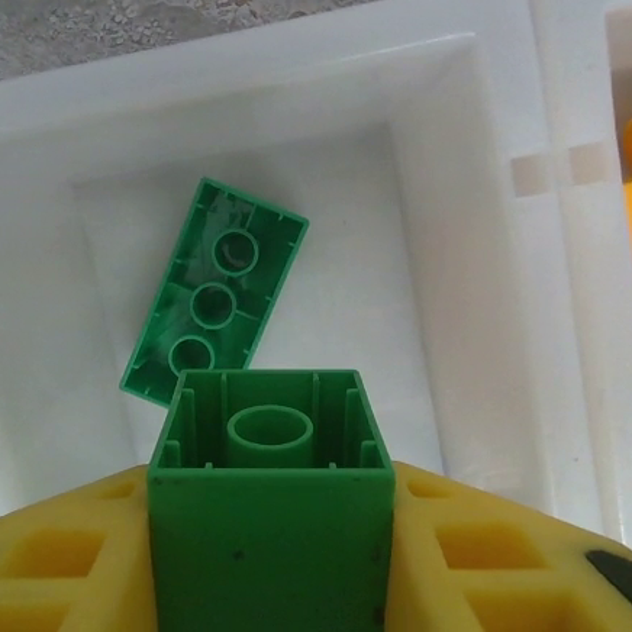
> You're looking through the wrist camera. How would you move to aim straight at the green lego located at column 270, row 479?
Centering the claw on the green lego located at column 270, row 479 means moving it 0.0 cm right and 1.8 cm up.
